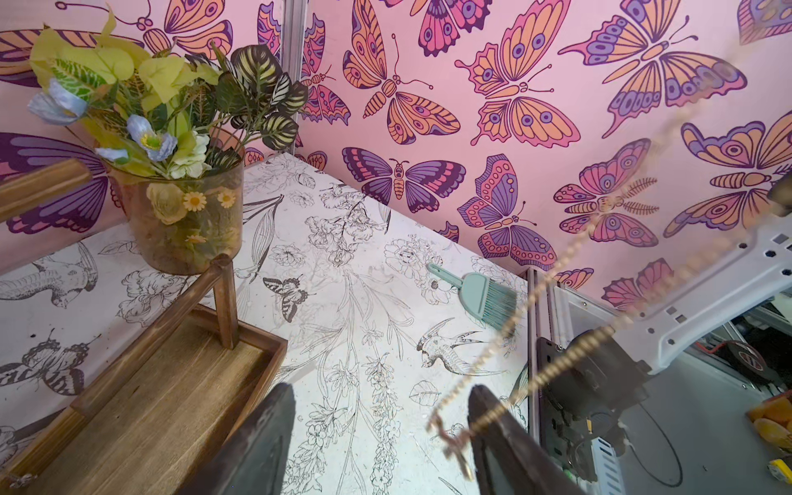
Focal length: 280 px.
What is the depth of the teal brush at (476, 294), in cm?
53.7
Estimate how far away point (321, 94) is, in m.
0.711
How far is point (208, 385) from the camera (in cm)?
33.1
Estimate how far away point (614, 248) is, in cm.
59.9
